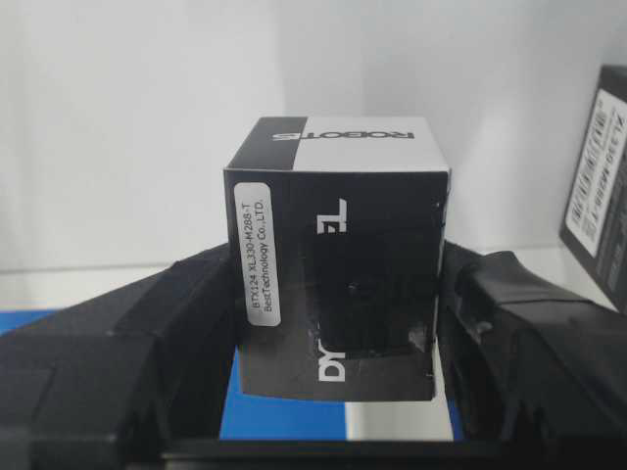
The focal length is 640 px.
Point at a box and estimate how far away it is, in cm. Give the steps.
Location: (336, 200)
Edge pixels: (232, 259), (440, 259)
Size in pixels = 440 - 232 = 208 px
True size ~ 4.5 cm
Depth = focal length * true size / size in pixels = 640 * 4.5 / 208 = 13.8 cm
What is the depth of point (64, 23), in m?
0.187
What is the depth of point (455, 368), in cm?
12.5
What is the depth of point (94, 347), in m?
0.085
